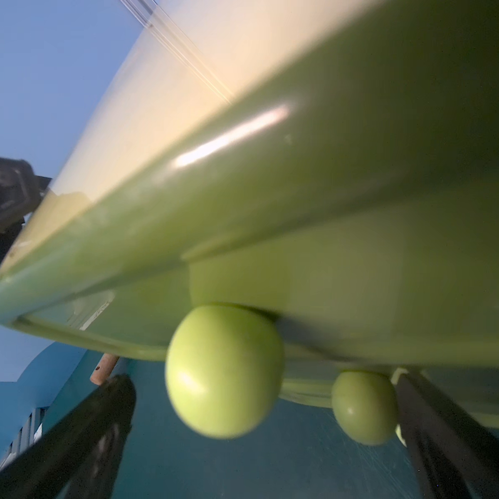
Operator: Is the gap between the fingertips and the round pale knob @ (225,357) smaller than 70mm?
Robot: yes
